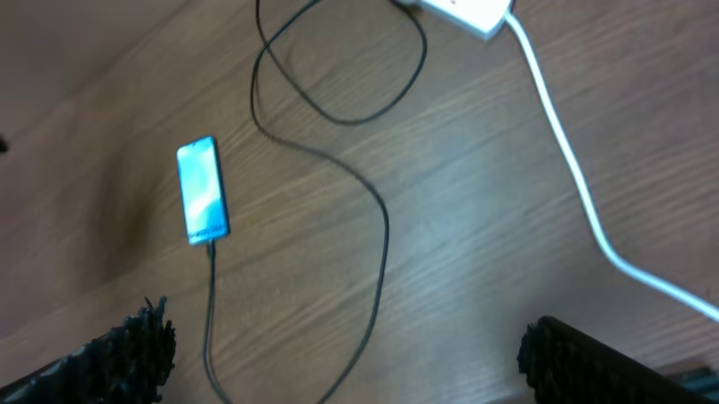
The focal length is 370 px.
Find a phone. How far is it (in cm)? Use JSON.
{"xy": [198, 157], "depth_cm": 56.5}
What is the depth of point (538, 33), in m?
0.42
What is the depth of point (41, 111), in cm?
71.1
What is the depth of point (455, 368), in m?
0.42
